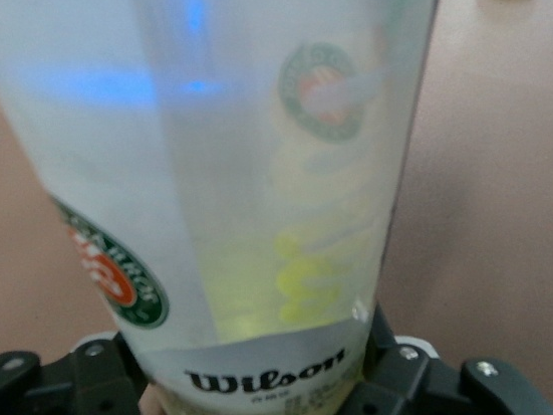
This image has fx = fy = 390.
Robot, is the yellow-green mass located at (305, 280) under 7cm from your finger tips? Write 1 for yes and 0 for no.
0
